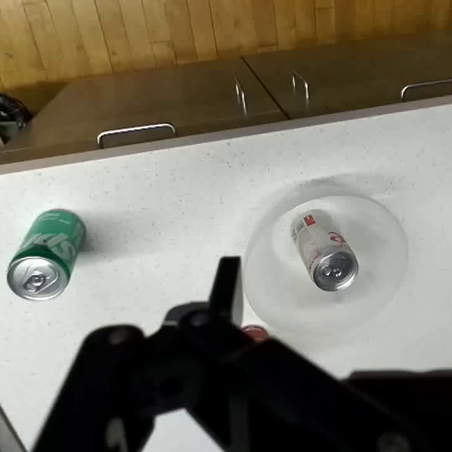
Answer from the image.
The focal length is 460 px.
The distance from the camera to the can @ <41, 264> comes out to 45 centimeters.
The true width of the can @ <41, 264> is 6 centimeters.
